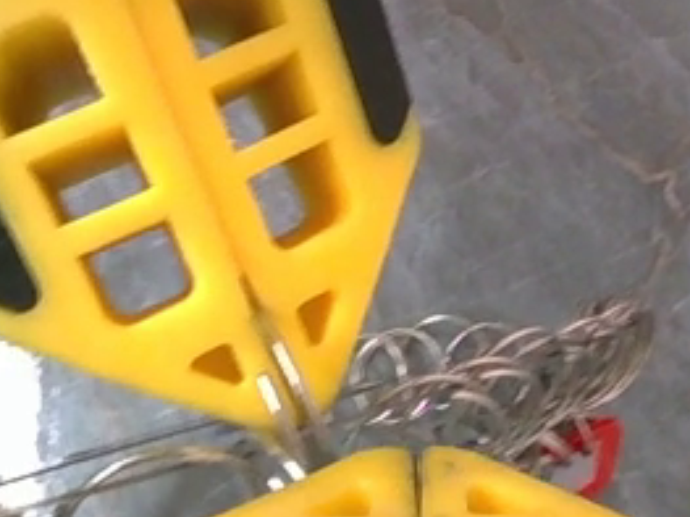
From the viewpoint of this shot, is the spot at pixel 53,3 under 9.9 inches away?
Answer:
Yes.
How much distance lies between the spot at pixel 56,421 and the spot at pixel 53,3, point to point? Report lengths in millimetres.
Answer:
182 millimetres.
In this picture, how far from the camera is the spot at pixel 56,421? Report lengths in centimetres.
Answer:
26.7 centimetres.
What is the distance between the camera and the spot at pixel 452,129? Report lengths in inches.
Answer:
11.4 inches.
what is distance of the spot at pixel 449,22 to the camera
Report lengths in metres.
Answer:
0.304 metres.
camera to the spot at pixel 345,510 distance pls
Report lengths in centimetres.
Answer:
8.4 centimetres.
